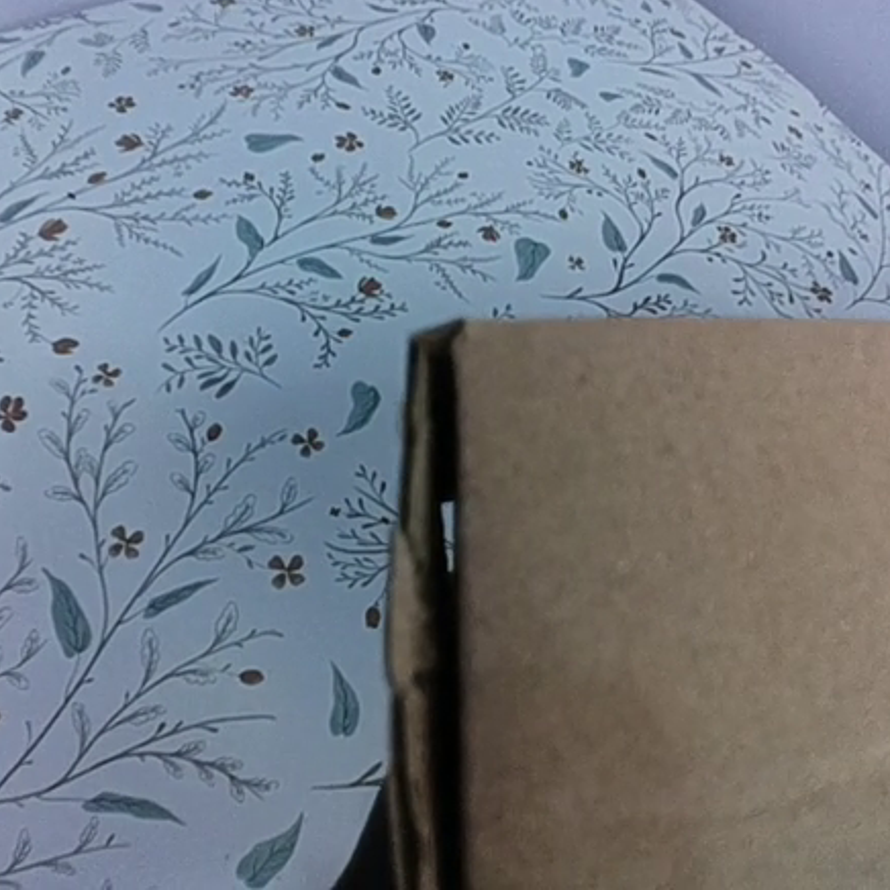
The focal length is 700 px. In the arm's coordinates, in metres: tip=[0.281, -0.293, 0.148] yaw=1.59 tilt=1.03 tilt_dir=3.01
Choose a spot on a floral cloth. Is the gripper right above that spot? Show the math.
Floral cloth: pixel (133, 245)
Spot straight below the gripper: (459, 750)
Gap right in the picture ≈ -0.126 m
Gap up in the picture ≈ 0.220 m
Picture right, in the arm's axes = (cos(yaw), sin(yaw)) = (cos(1.59), sin(1.59)) = (-0.019, 1.000)
Picture up, in the arm's axes = (-sin(yaw), cos(yaw)) = (-1.000, -0.019)
Move = gap right × picture right + gap up × picture up = -0.126 × (-0.019, 1.000) + 0.220 × (-1.000, -0.019) = (-0.218, -0.130) m
Goal = tip + move = (0.281, -0.293) + (-0.218, -0.130) = (0.063, -0.423) m
Length of the move = √((-0.218)² + (-0.130)²) = 0.254 m
Lined up (within 0.02 m)? 0.254 ≥ 0.02, so no
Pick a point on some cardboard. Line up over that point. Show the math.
Cardboard: pixel (774, 629)
Spot straight below the gripper: (459, 750)
Gap right in the picture ≈ 0.018 m
Gap up in the picture ≈ 0.007 m
Picture right, in the arm's axes = (cos(yaw), sin(yaw)) = (cos(1.59), sin(1.59)) = (-0.019, 1.000)
Picture up, in the arm's axes = (-sin(yaw), cos(yaw)) = (-1.000, -0.019)
Move = gap right × picture right + gap up × picture up = 0.018 × (-0.019, 1.000) + 0.007 × (-1.000, -0.019) = (-0.007, 0.018) m
Goal = tip + move = (0.281, -0.293) + (-0.007, 0.018) = (0.274, -0.275) m
Length of the move = √((-0.007)² + 0.018²) = 0.019 m
Lined up to begin with (within 0.02 m)? 0.019 < 0.02, so yes
